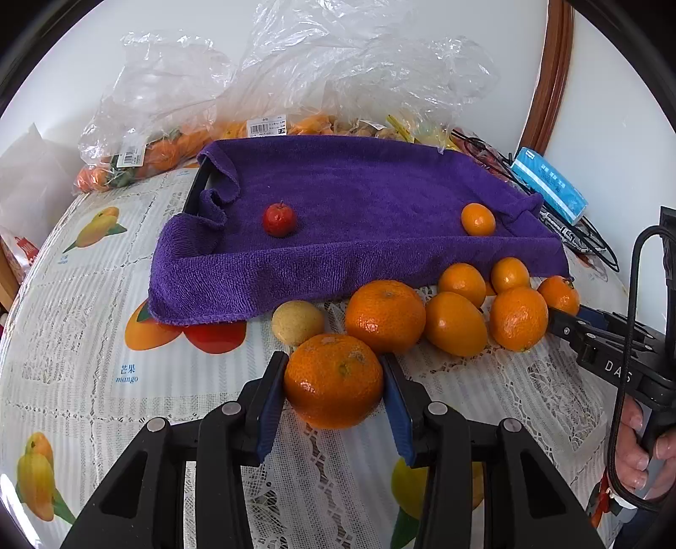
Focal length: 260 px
Query: Under 20 cm from the camera, the large orange at 334,380? Write 1 for yes and 0 for no.
Result: 1
Query: Verify: pixel 295,252 has smaller depth from the camera than the purple towel at 359,211. Write 1 for yes and 0 for no.
Result: 1
Query: Distance of pixel 505,305 from the lens? (Unit: cm) Digits only.
Result: 13.2
Query: Tell me the distance from the viewpoint to pixel 313,481. (Unit: cm) Digits only.
Result: 9.0
Query: Estimate, in the real 3D scene, the distance from the purple towel at 359,211 to the large orange at 334,380. (Unit: cm) Digits only.
Result: 16.1
